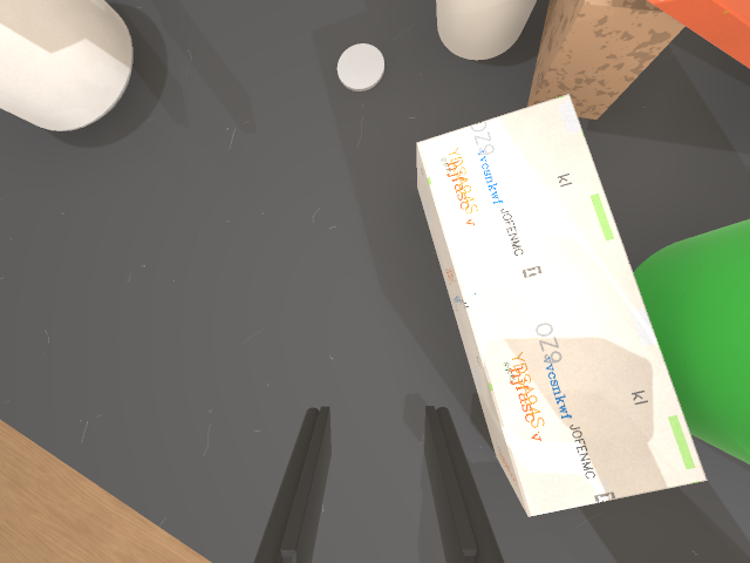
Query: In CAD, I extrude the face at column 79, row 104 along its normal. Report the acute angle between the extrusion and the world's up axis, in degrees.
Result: 90
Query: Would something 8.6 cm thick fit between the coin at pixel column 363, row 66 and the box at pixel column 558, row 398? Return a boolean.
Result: false
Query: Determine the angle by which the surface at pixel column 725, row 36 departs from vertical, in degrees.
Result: 0
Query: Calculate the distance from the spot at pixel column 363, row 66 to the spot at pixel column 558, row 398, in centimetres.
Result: 16.3
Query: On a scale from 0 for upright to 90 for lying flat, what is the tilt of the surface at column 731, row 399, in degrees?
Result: 2
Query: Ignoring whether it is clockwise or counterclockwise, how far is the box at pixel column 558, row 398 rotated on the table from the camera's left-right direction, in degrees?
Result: 75
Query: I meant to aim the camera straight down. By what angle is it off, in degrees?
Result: 8
